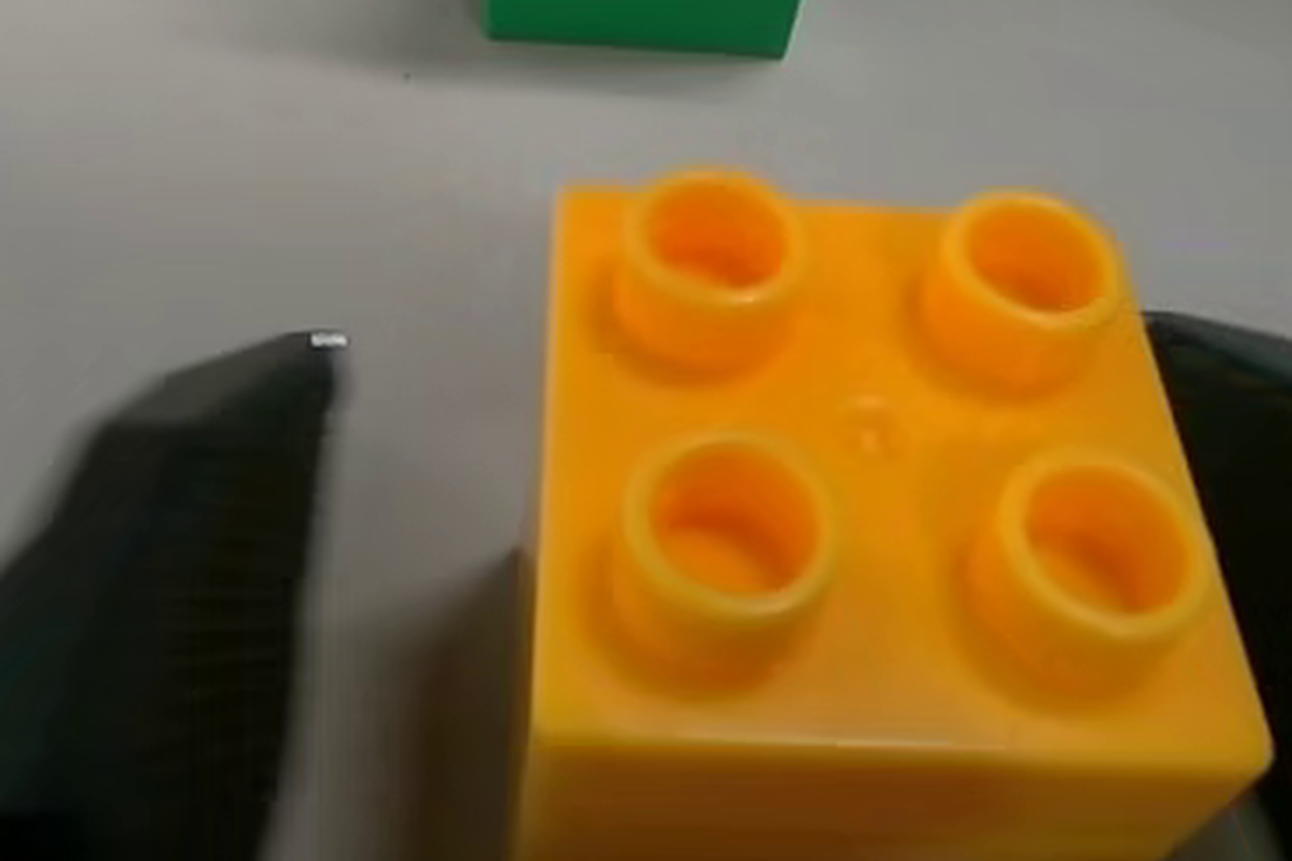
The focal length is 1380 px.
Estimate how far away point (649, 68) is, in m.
0.14
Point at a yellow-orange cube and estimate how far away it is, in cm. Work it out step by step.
Location: (887, 680)
Edge pixels: (532, 571), (1234, 621)
Apparent size = sqrt((1234 - 532)**2 + (621 - 571)**2) = 704 px
Actual size ~ 3.6 cm
Depth = focal length * actual size / apparent size = 1380 * 3.6 / 704 = 7.1 cm
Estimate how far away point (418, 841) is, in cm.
8.6
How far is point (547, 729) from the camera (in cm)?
6.2
